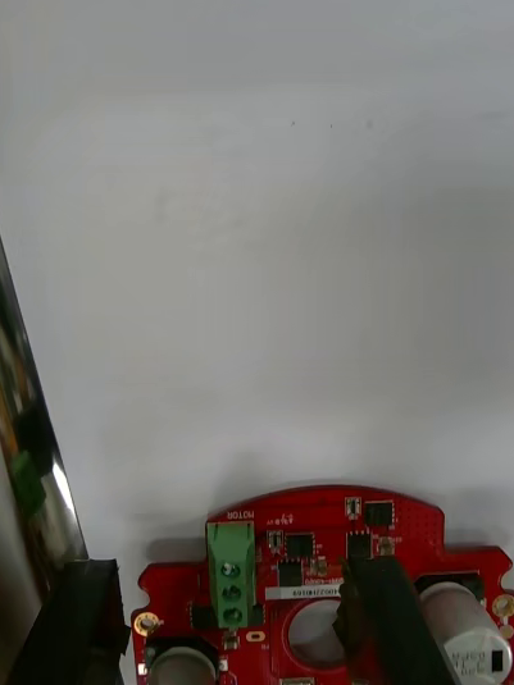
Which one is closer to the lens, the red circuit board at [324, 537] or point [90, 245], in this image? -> The closer one is point [90, 245].
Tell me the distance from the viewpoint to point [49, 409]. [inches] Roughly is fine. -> About 4 inches.
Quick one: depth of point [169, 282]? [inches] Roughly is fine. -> It's about 4 inches away.
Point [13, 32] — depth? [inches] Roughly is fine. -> Maybe 3 inches.
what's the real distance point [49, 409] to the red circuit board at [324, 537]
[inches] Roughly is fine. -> I'd say 3 inches.
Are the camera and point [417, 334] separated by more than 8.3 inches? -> no
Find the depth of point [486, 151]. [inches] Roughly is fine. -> Roughly 4 inches from the viewpoint.
